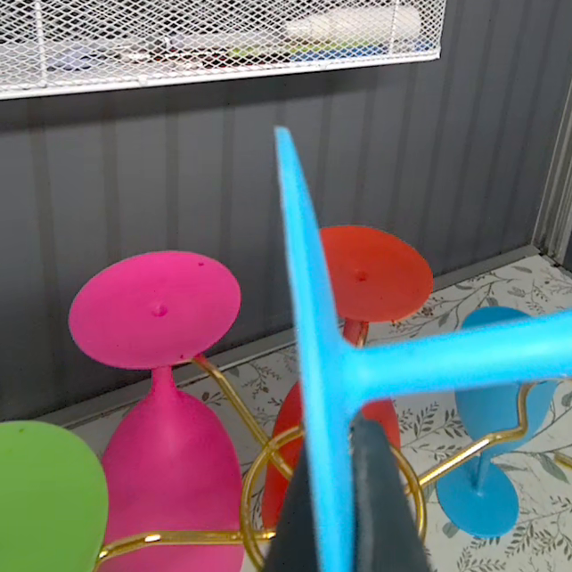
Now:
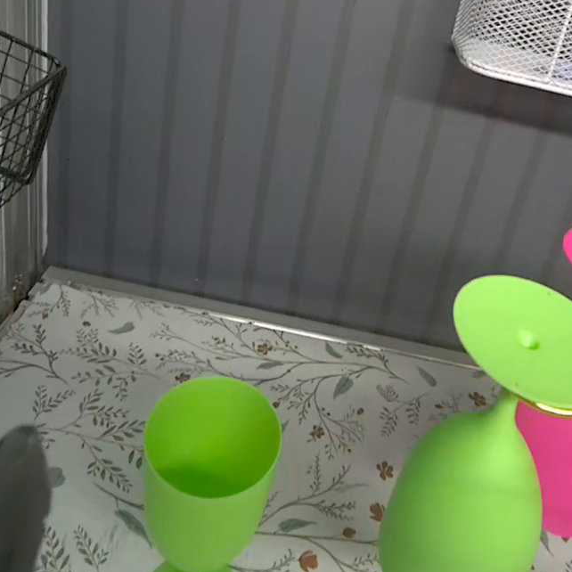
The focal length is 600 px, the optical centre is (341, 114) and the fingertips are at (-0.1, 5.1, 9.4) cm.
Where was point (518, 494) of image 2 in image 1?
out of view
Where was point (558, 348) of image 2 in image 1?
[17, 539]
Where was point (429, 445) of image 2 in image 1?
out of view
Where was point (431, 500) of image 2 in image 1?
out of view
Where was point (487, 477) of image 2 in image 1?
out of view
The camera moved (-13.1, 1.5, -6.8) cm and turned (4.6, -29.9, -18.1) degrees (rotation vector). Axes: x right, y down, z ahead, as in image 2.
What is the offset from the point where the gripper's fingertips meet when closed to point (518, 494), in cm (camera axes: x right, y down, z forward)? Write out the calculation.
Same point in image 1: out of view, so can't triangulate
Estimated depth ≈ 29.4 cm
Right of the camera ≈ 8.7 cm
Down from the camera ≈ 17.4 cm
From the fingertips = (right, down, depth) − fingertips = (8.7, 17.4, 29.4) − (-0.1, 5.1, 9.4) = (8.8, 12.3, 20.0) cm
Would closing now pinch that exact spot? no
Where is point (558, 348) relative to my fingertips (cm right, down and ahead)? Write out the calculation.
Same point in image 1: (17, 539)
Lens distortion: small
Without the rotation = (17, 539) rotated by (-4.6, 29.9, 18.1) degrees = (241, 471)
Shift in x = 241 − 558 = -317 px
Pixels from centre = 241 − 341 = -100 px
Depth = (focal length × move right − pixels from centre × move ahead) ÷ shift = (600 × (-13.1) − (-100) × (-6.8)) ÷ (-317) = (-7860 − 680) ÷ (-317) = -8540 ÷ (-317) = 26.9 cm
Right of the camera ≈ 9.7 cm
Down from the camera ≈ 9.8 cm
From the fingertips = (right, down, depth) − fingertips = (9.7, 9.8, 26.9) − (-0.1, 5.1, 9.4) = (9.8, 4.7, 17.5) cm
Would closing now pinch that exact spot? no
